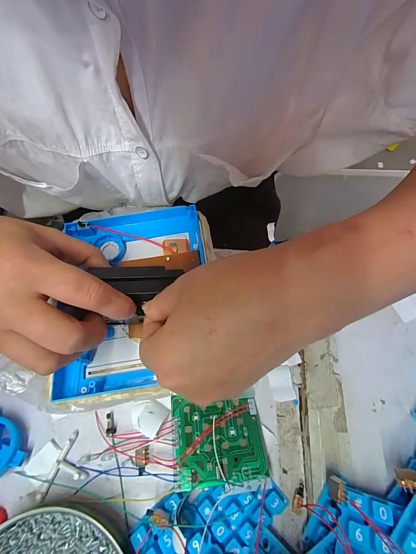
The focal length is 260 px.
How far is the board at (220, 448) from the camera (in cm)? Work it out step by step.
Edge pixels: (173, 442), (264, 442)
True span ≈ 7.5 cm
Span in the image = 264 - 173 = 91 px
Distance from the camera = focal length · true span / span in the image = 260 · 7.5 / 91 = 21.4 cm
